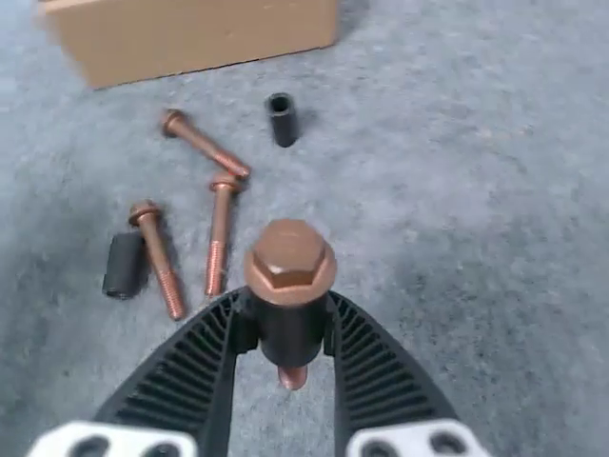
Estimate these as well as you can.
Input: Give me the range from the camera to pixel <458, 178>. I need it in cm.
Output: Estimated at 26.6 cm.
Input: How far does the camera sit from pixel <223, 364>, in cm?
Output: The depth is 9.7 cm.
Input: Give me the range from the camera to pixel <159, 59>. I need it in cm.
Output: 30.2 cm or so.
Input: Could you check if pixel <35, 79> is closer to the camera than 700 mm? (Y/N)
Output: Y
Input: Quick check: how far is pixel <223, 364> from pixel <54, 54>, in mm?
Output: They're about 348 mm apart.
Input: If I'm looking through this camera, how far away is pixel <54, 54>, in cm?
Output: It's roughly 34.0 cm from the lens.
